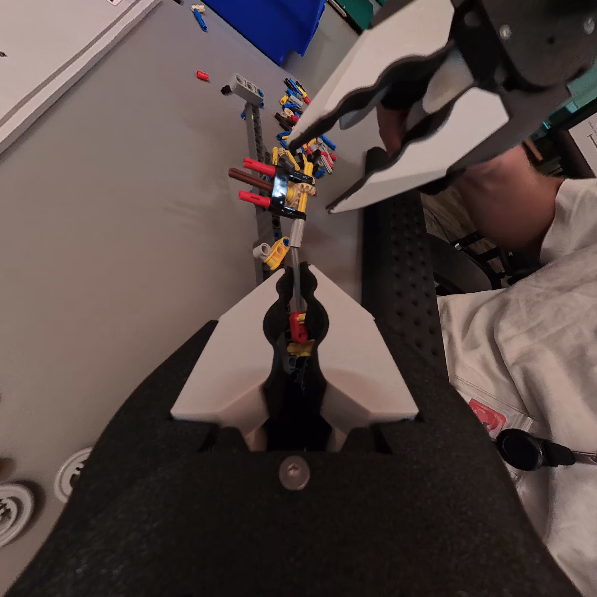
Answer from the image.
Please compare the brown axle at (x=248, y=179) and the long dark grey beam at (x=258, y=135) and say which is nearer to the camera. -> The brown axle
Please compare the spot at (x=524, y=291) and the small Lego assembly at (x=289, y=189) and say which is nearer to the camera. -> The small Lego assembly at (x=289, y=189)
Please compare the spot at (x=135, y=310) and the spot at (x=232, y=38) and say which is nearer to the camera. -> The spot at (x=135, y=310)
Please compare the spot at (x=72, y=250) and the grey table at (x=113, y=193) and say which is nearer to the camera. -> The spot at (x=72, y=250)
